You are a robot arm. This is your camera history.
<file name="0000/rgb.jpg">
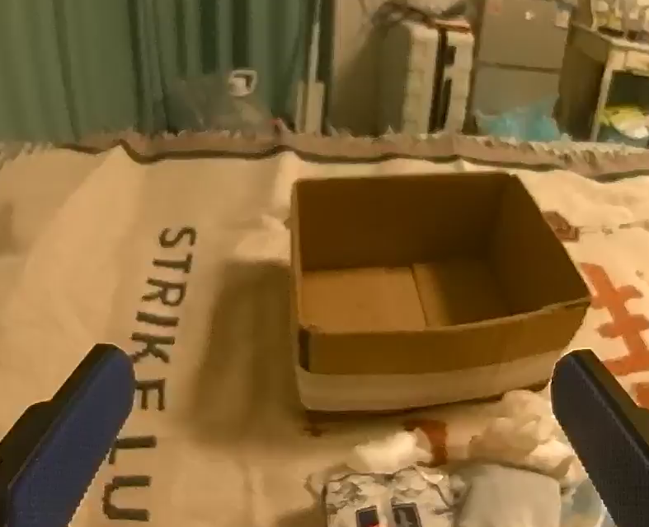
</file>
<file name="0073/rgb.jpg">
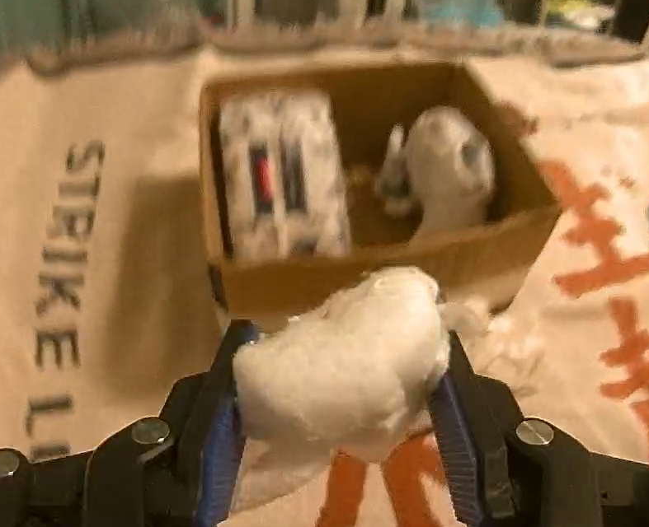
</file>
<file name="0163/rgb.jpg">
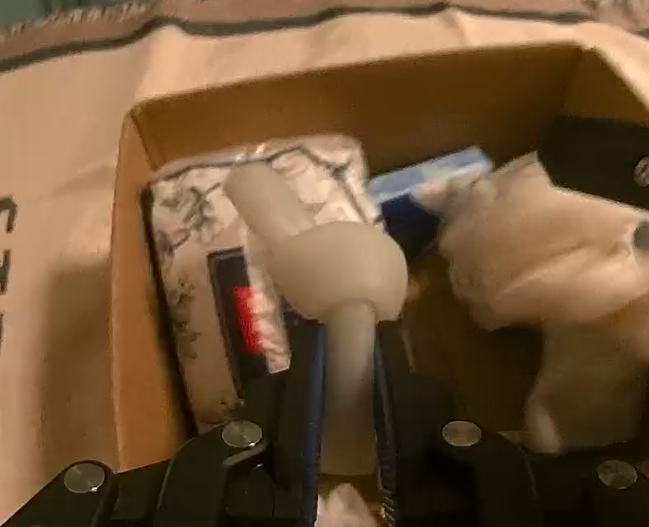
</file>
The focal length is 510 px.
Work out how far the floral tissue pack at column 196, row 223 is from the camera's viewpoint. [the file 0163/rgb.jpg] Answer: ~16.7 cm.
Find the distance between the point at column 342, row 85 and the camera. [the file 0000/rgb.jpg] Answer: ~220.2 cm.
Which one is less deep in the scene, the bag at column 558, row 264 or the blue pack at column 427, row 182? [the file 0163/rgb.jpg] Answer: The bag.
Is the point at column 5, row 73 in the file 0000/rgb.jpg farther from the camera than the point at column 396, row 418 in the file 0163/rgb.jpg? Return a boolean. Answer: True
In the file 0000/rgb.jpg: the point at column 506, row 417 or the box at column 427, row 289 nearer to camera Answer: The point at column 506, row 417.
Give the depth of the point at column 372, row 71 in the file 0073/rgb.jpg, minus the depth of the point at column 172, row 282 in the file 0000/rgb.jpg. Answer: -10.8 cm.
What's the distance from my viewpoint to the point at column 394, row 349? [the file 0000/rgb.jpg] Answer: ~33.1 cm.
